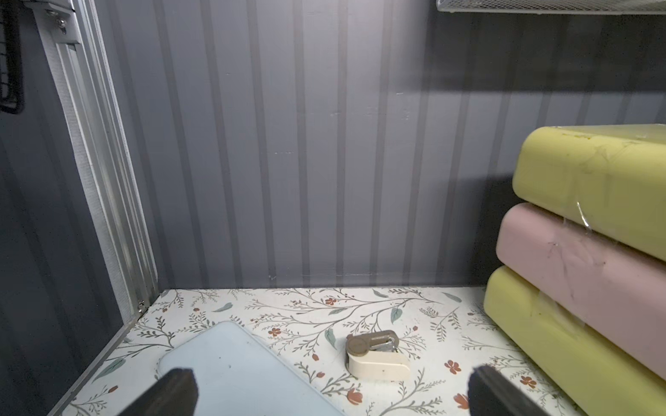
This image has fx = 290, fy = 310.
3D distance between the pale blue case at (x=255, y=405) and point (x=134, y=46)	424 millimeters
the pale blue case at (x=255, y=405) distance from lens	241 millimeters
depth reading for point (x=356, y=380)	301 millimeters
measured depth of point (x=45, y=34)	328 millimeters
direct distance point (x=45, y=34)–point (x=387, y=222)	483 millimeters
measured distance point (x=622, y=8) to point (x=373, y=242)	389 millimeters
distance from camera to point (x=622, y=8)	331 millimeters
